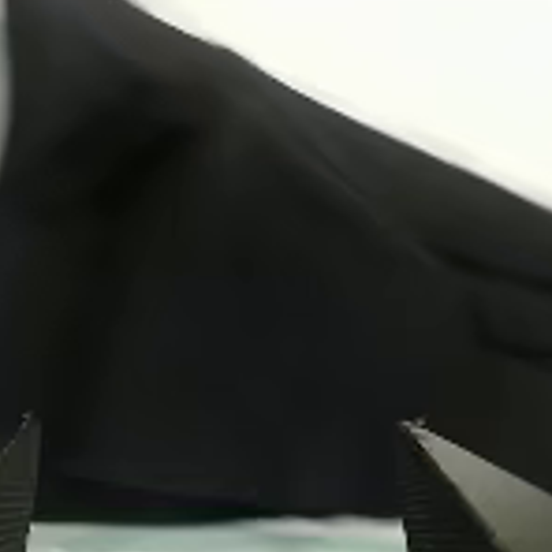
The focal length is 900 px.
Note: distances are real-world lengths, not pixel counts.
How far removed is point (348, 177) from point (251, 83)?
5.8 cm

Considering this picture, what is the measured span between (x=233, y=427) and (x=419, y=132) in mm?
159

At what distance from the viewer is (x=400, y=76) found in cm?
39.7

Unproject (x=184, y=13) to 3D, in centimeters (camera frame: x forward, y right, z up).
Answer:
(33.9, -3.4, 9.9)

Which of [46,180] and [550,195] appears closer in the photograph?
[46,180]

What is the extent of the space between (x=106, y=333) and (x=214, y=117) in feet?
0.295

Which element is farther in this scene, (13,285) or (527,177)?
(527,177)

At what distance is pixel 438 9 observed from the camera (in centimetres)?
40.8

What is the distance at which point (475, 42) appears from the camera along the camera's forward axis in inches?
16.58

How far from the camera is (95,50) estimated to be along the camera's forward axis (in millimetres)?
314

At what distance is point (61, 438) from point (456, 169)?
21.6cm

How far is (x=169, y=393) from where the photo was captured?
327mm

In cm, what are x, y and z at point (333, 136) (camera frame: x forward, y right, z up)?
(37.4, 2.4, 5.8)

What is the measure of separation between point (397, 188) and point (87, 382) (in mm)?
161

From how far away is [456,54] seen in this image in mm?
415

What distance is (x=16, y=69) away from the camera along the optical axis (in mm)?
300

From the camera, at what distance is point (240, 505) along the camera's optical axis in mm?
351

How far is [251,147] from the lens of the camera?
344mm

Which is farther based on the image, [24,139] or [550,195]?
[550,195]

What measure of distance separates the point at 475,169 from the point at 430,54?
0.058m

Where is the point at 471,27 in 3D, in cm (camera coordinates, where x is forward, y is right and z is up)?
(42.0, 8.9, 11.3)
